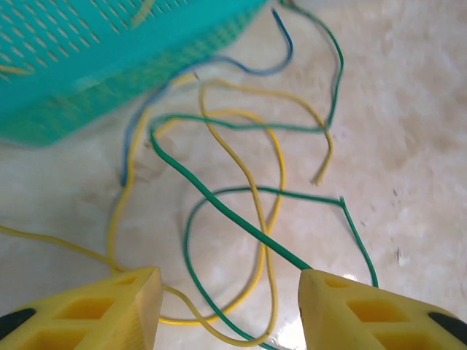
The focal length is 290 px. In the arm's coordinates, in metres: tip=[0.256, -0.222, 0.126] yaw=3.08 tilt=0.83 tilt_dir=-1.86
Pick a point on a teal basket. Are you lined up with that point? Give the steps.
Teal basket: at (90, 62)
Spot straight below the gripper: (190, 281)
Error right in the picture ≈ -0.056 m
Error up in the picture ≈ 0.080 m
Picture right, in the arm's axes = (cos(yaw), sin(yaw)) = (cos(3.08), sin(3.08)) = (-0.998, 0.062)
Picture up, in the arm's axes = (-sin(yaw), cos(yaw)) = (-0.062, -0.998)
Move = error right × picture right + error up × picture up = -0.056 × (-0.998, 0.062) + 0.080 × (-0.062, -0.998) = (0.051, -0.083) m
New position = tip + move = (0.256, -0.222) + (0.051, -0.083) = (0.307, -0.305) m
Distance to move = √(0.051² + (-0.083)²) = 0.097 m
Lined up (within 0.02 m)? 0.097 ≥ 0.02, so no
